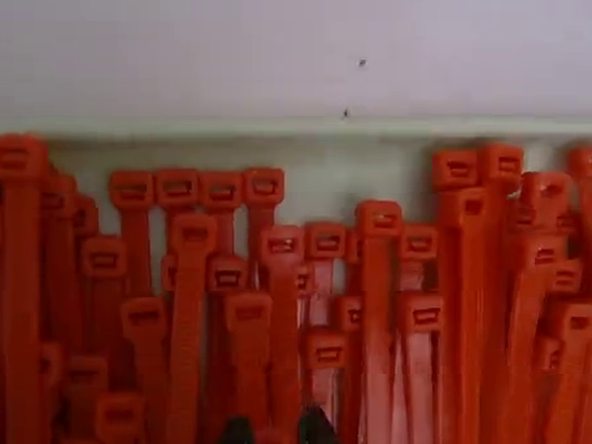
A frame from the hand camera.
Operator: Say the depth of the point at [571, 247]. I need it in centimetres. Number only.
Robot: 12.4
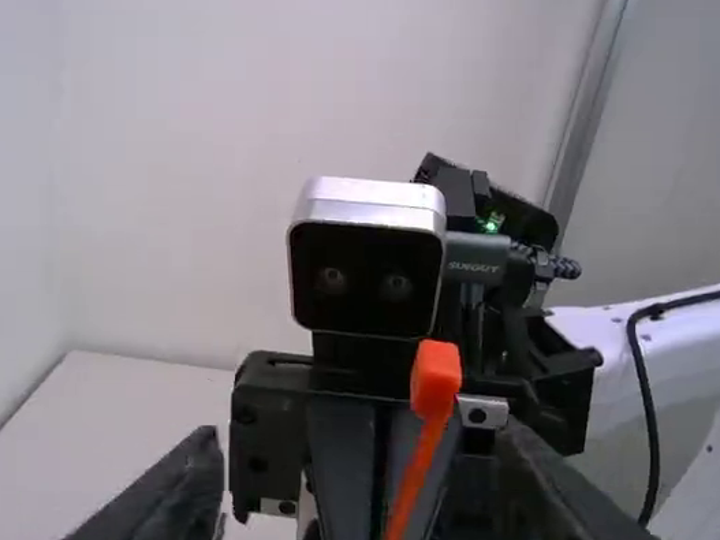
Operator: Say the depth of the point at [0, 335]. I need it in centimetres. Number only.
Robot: 74.9
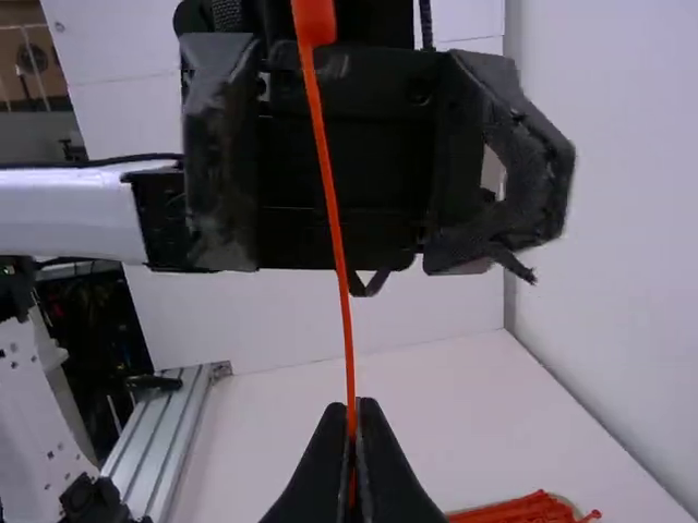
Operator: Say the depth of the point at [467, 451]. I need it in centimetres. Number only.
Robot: 65.1
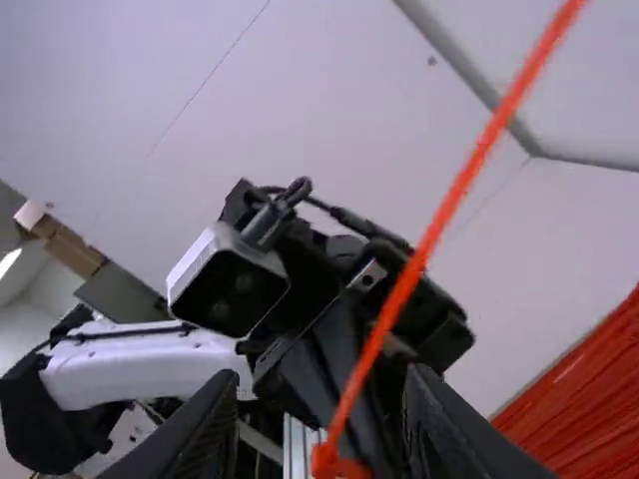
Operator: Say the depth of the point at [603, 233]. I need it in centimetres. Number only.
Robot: 56.6
